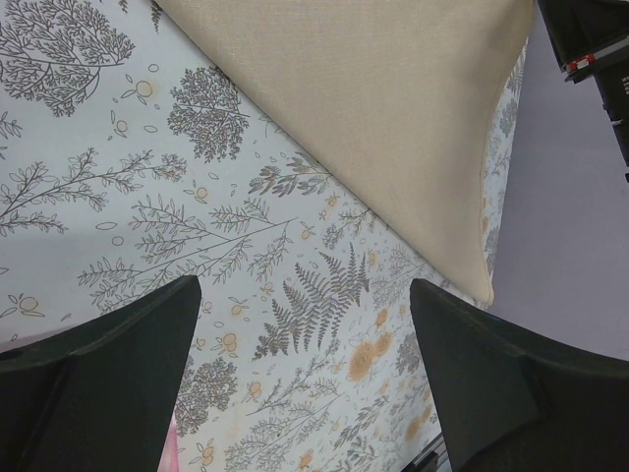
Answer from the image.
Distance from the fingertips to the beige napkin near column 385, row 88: 29.1 centimetres.
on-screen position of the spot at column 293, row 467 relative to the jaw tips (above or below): Below.
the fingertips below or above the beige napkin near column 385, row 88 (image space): Below.
